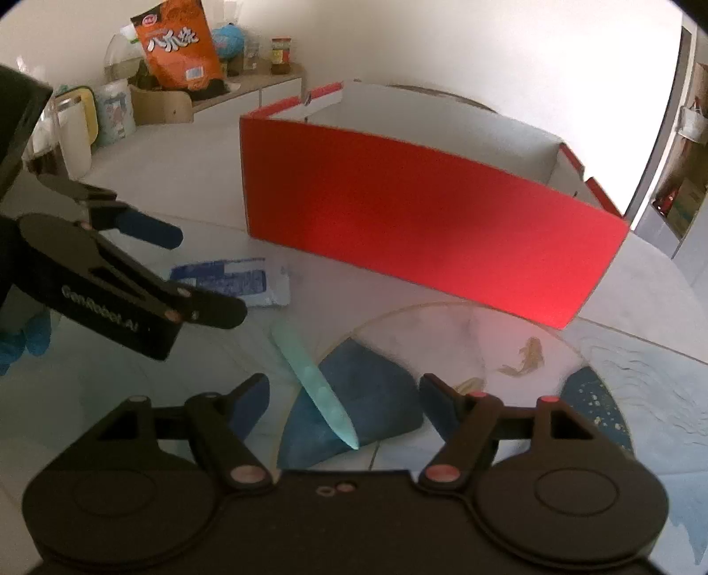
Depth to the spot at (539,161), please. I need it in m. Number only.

0.314

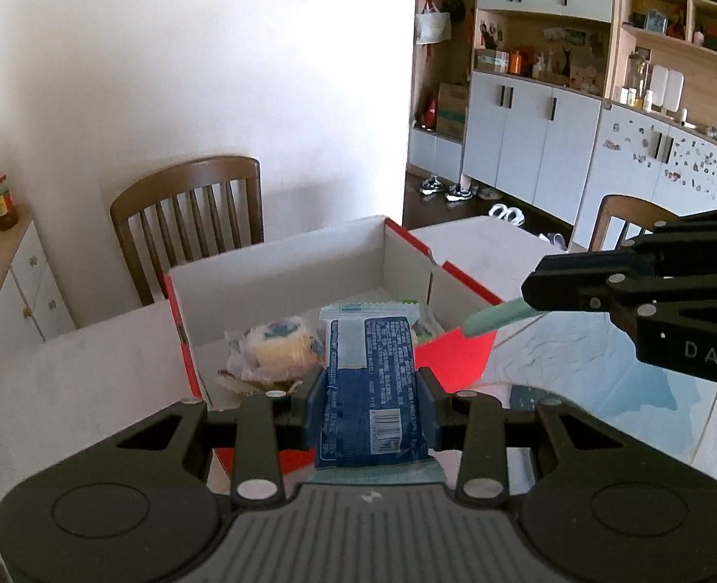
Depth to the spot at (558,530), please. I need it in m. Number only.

0.046

